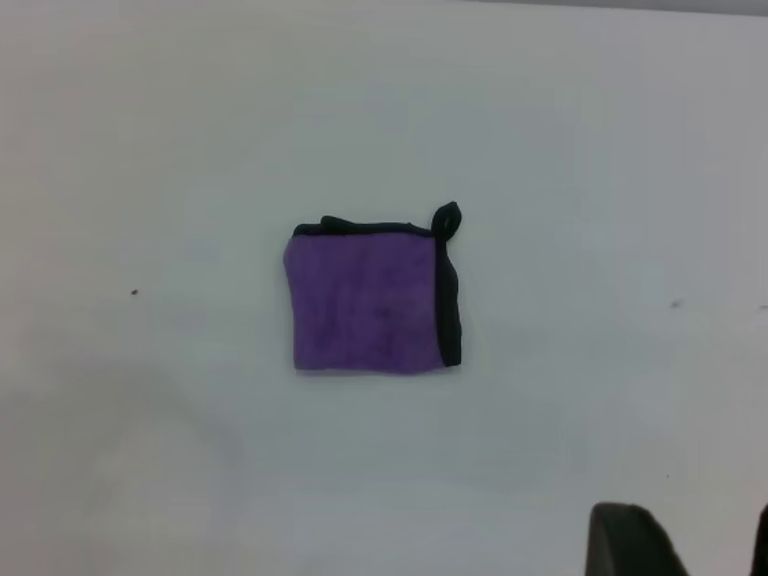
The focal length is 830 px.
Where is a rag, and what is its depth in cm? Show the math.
Location: (370, 299)
Opposite edges: (290, 302), (457, 285)
Size in the image = √((457 − 290)² + (302 − 285)²) = 168 px
Real size ≈ 11.7 cm
Depth = focal length × real size / size in the image = 830 × 11.7 / 168 = 57.8 cm
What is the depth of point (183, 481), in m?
0.507
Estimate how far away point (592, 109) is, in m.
0.677
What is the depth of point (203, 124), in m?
0.662
